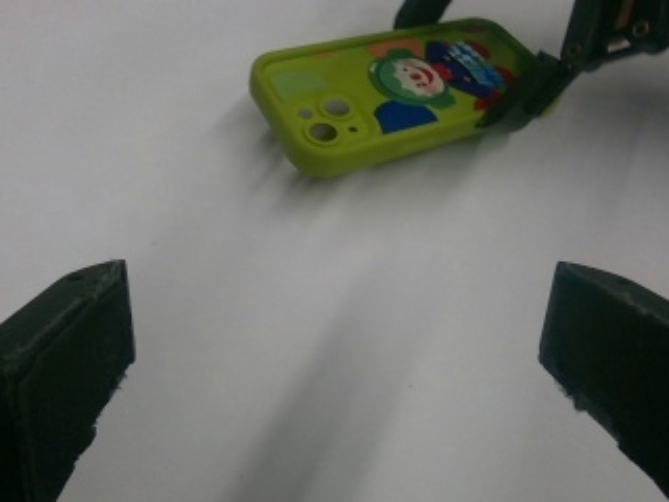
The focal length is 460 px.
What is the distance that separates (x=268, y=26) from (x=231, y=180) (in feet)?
0.43

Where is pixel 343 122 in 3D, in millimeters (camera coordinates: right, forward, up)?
(4, 206, 58)

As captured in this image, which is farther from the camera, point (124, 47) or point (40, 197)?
point (124, 47)

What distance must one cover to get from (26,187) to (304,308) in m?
0.15

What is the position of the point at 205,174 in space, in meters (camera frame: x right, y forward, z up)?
(-0.065, 0.224, 0.038)

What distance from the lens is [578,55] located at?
200 millimetres

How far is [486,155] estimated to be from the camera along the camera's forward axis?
25.8cm

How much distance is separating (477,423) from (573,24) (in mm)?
172

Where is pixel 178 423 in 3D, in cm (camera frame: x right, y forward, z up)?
(-5.8, 16.3, -6.4)

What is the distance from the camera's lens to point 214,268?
198 mm

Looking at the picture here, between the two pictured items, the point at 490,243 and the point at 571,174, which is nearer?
the point at 490,243

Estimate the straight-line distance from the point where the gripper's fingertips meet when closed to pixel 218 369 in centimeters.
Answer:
8.6

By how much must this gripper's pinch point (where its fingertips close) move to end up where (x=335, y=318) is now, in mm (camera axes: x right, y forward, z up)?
(0, 81, -21)

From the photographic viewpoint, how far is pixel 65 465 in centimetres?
6.6

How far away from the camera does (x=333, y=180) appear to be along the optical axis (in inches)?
9.17

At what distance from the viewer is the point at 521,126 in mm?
228

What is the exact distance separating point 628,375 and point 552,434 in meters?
0.12

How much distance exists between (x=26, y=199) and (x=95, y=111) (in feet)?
0.21

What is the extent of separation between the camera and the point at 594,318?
85mm

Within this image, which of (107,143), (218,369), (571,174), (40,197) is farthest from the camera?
(571,174)

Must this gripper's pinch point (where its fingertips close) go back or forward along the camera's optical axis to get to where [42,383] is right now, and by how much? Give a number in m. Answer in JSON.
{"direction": "back", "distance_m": 0.054}

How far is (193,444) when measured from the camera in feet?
0.53

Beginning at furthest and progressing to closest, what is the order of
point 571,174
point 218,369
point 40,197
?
point 571,174
point 40,197
point 218,369

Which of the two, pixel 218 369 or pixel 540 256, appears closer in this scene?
pixel 218 369

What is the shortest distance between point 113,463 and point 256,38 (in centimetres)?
25.0

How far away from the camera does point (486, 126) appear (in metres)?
0.22

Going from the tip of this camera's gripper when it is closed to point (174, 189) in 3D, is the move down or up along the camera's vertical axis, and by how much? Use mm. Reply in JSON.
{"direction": "up", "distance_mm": 38}
